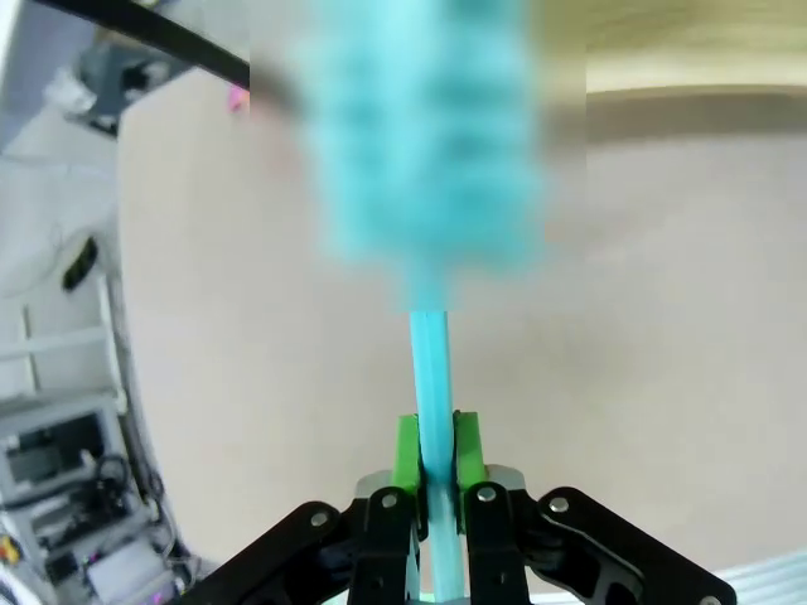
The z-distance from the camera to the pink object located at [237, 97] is 42.2 cm.
